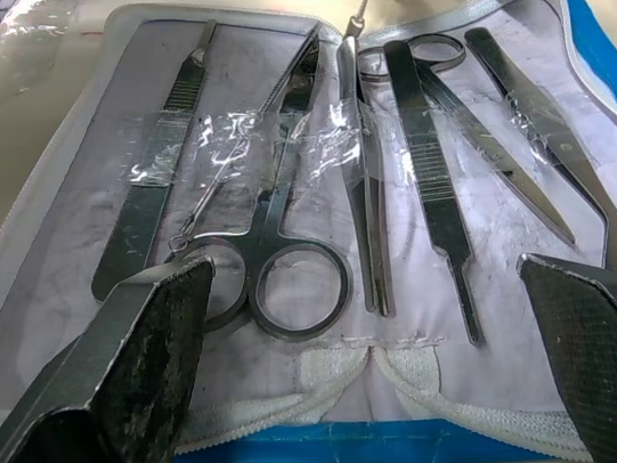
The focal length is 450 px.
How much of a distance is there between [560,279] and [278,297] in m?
0.060

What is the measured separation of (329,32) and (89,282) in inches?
4.81

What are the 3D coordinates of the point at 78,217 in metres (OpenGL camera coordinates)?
(-0.056, 0.003, -0.110)

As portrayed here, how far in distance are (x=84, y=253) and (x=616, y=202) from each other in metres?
0.131

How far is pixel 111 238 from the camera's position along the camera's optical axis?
0.351 ft

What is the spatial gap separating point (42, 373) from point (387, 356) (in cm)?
5.9

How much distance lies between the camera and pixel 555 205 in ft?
0.371

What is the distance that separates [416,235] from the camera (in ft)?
0.356

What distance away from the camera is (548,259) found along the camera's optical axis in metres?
0.101

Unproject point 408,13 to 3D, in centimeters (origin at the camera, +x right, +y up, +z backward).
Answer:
(4.4, 9.5, -19.6)

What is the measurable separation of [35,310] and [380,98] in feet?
0.361

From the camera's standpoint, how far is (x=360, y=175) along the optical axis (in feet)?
0.389

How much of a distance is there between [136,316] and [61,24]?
16.2 cm

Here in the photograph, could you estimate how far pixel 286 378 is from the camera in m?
0.089

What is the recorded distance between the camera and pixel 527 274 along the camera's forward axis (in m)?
0.096

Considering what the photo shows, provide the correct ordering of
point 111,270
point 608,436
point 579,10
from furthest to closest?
1. point 579,10
2. point 111,270
3. point 608,436

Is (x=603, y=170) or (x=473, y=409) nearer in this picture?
(x=473, y=409)

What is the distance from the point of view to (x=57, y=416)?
0.053 metres

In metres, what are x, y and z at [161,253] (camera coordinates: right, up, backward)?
(-0.034, -0.005, -0.106)

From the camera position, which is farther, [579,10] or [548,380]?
[579,10]

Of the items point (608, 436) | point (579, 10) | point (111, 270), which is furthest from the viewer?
point (579, 10)

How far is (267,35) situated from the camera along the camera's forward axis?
16.7 centimetres

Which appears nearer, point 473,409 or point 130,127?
point 473,409
